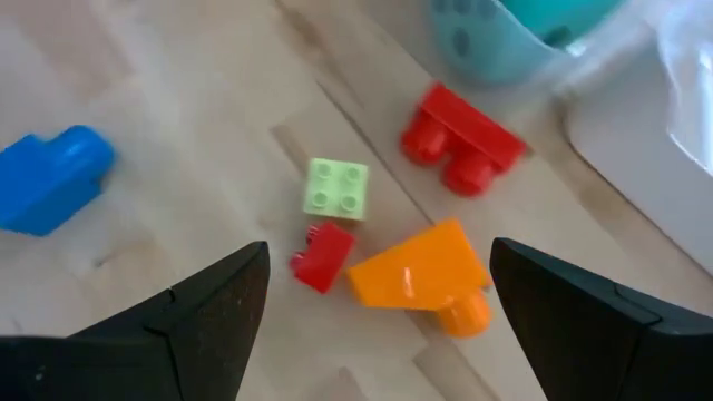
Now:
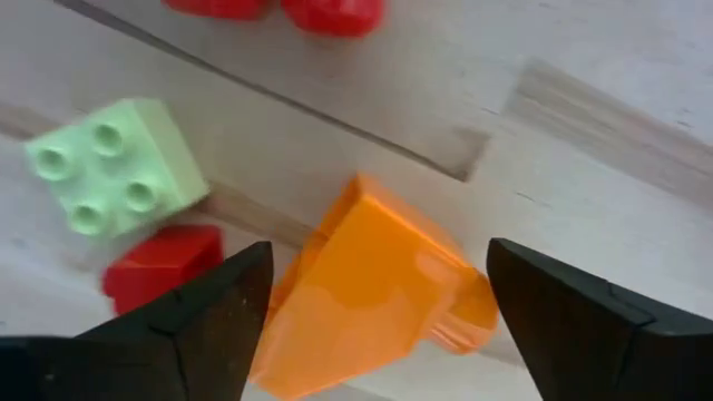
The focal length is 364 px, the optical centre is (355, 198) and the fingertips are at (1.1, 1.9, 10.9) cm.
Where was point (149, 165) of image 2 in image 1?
[360, 193]
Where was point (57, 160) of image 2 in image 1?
[326, 171]
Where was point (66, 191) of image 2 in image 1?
[317, 185]
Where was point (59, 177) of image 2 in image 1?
[324, 177]
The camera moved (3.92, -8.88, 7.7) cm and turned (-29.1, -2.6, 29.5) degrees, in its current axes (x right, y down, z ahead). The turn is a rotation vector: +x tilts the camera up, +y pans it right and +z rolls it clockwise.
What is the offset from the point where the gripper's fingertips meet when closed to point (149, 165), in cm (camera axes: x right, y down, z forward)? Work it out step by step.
In image 1: (360, 193)
Lens distortion: small
With the camera's turn undone = (360, 193) rotated by (29.1, 2.6, -29.5) degrees = (322, -9)
Disparity in y = -9 - 165 = -174 px
Pixels from centre = -9 - 198 = -207 px
Depth = (focal length * move down - pixels from centre * move ahead) / disparity = (364 * (-8.88) - (-207) * 7.7) / (-174) = (-3232.32 - (-1593.9)) / (-174) = -1638.42 / (-174) = 9.4 cm
Right of the camera = (x - centre x) * depth / focal length = (149 - 355) * 9.4 / 364 = -5.3 cm
Down from the camera = (y - centre y) * depth / focal length = (165 - 198) * 9.4 / 364 = -0.9 cm
From the fingertips = (right, down, depth) - fingertips = (-5.3, -0.9, 9.4) - (1.1, 1.9, 10.9) = (-6.4, -2.8, -1.5) cm
Between the fingers? no
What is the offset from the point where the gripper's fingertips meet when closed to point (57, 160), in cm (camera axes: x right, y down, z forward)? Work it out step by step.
In image 1: (326, 171)
Lens distortion: small
With the camera's turn undone = (326, 171) rotated by (29.1, 2.6, -29.5) degrees = (275, -13)
Disparity in x = 275 - 57 = 218 px
Pixels from centre = 275 - 355 = -80 px
Depth = (focal length * move right - pixels from centre * move ahead) / disparity = (364 * 3.92 - (-80) * 7.7) / 218 = (1426.88 - (-616)) / 218 = 2042.88 / 218 = 9.4 cm
Right of the camera = (x - centre x) * depth / focal length = (57 - 355) * 9.4 / 364 = -7.7 cm
Down from the camera = (y - centre y) * depth / focal length = (160 - 198) * 9.4 / 364 = -1.0 cm
From the fingertips = (right, down, depth) - fingertips = (-7.7, -1.0, 9.4) - (1.1, 1.9, 10.9) = (-8.8, -2.9, -1.5) cm
Between the fingers? no
